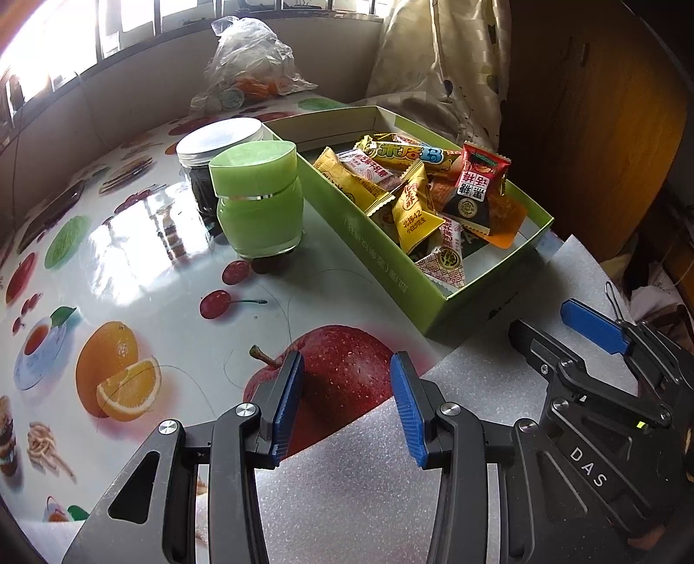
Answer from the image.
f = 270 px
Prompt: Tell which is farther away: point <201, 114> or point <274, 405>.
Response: point <201, 114>

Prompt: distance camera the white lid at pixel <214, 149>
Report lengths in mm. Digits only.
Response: 143

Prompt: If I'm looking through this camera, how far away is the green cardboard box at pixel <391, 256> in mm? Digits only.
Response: 133

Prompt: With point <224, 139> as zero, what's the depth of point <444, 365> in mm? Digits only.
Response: -28

